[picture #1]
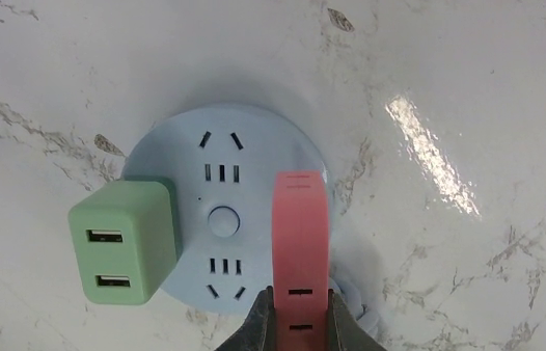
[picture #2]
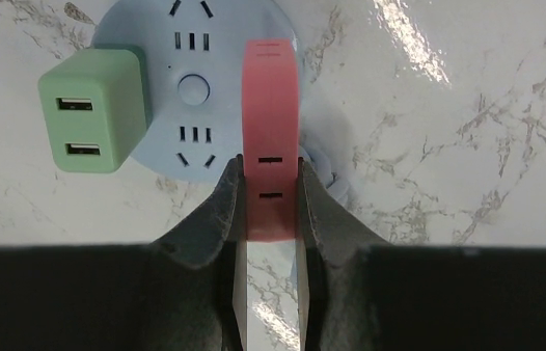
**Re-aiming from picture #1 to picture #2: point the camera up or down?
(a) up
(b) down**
b

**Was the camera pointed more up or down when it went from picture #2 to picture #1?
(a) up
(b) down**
a

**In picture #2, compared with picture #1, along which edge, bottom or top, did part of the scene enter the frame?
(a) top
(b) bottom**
b

